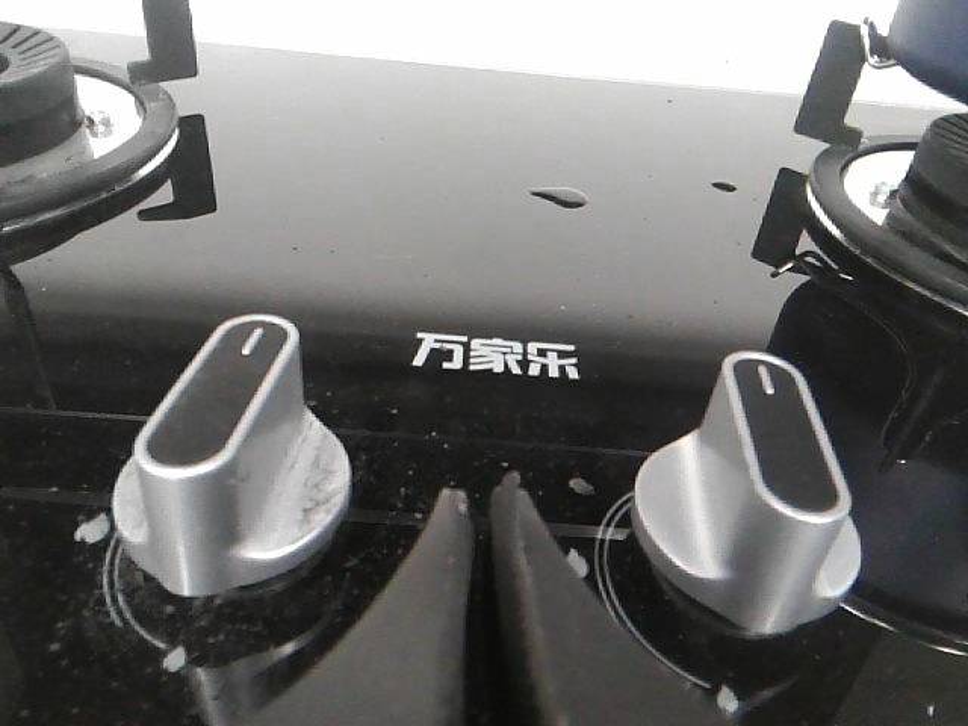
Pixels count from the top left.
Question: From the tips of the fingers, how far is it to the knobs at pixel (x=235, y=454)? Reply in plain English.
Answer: The separation between the fingertips and the knobs at pixel (x=235, y=454) measures 4.3 centimetres.

